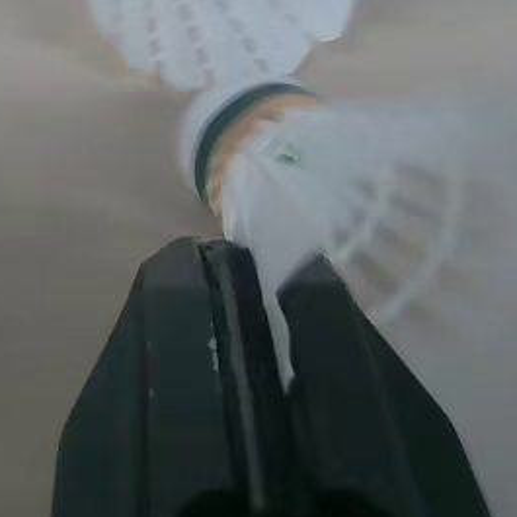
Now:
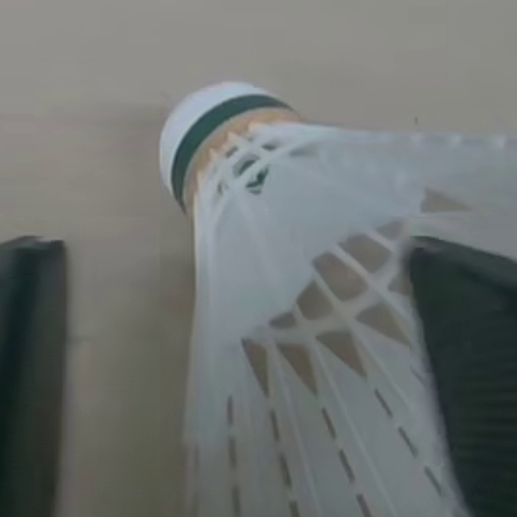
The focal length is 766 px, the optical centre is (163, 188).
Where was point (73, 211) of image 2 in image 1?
out of view
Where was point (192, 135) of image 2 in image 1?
out of view
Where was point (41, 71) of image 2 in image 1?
out of view
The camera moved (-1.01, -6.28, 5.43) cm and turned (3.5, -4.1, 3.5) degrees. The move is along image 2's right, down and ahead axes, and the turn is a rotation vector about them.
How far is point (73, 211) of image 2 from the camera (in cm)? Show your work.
Match in image 1: out of view, so can't triangulate
Estimated depth ≈ 14.1 cm
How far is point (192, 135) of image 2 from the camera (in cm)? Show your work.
Match in image 1: out of view, so can't triangulate
Estimated depth ≈ 12.8 cm
